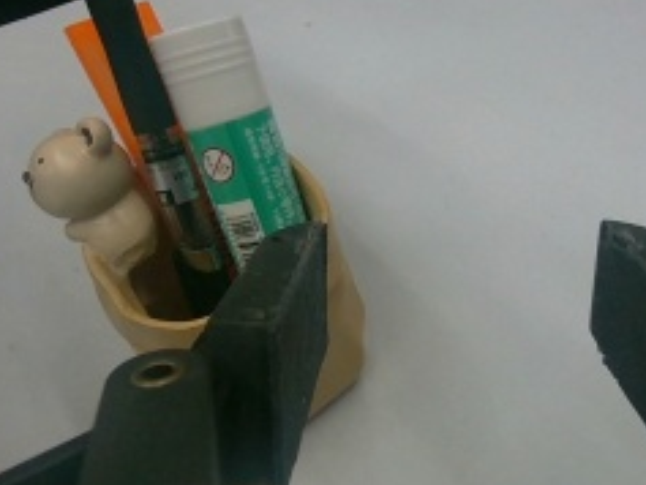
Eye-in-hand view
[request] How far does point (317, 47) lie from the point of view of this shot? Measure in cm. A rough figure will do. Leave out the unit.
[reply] 39
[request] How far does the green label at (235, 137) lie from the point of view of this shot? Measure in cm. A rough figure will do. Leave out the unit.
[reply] 16
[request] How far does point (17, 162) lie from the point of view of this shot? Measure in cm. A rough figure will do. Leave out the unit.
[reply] 35
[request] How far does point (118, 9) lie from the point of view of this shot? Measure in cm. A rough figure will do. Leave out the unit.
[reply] 16
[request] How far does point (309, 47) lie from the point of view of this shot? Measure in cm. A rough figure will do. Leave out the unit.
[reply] 39
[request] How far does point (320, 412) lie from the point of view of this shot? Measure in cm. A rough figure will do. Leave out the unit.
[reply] 21
